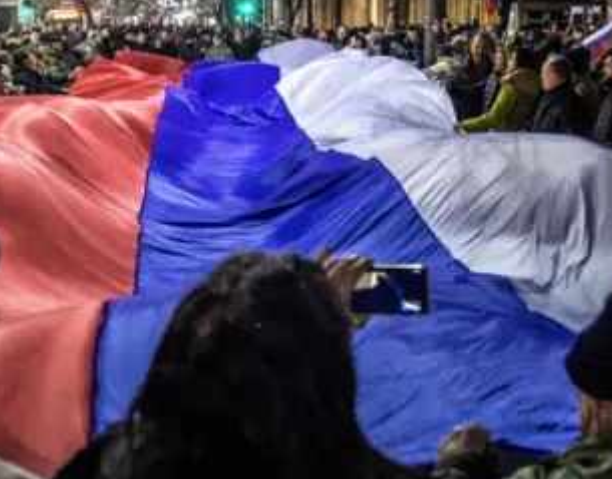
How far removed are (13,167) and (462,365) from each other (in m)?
3.34

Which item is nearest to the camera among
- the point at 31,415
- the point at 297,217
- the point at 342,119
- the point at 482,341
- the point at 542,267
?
the point at 31,415

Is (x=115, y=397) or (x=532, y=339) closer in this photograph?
(x=115, y=397)

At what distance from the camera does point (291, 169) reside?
8.71 m

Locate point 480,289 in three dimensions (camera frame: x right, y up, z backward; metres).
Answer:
(0.88, -0.25, -5.57)

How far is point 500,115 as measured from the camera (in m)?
9.63

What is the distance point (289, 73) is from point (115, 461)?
47.4 feet

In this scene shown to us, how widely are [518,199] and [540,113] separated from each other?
249cm

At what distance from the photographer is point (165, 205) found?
27.2 ft

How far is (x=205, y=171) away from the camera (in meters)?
9.89

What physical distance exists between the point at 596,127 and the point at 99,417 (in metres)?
5.18

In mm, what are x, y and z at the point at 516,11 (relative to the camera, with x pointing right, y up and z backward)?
(2602, 2835, -13632)

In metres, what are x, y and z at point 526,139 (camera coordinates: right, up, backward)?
(1.33, 0.61, -6.65)

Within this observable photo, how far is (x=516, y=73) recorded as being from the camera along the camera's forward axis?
9545mm

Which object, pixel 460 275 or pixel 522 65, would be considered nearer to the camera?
pixel 460 275

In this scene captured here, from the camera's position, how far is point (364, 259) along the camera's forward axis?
251 centimetres

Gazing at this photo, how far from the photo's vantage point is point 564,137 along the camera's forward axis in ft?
21.7

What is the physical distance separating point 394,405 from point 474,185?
2.59 metres

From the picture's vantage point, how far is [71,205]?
6739mm

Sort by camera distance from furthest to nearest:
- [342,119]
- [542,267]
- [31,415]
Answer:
[342,119], [542,267], [31,415]

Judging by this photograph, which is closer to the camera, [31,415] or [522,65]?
[31,415]

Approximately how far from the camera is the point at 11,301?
510 centimetres

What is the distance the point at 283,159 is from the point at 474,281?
12.4ft
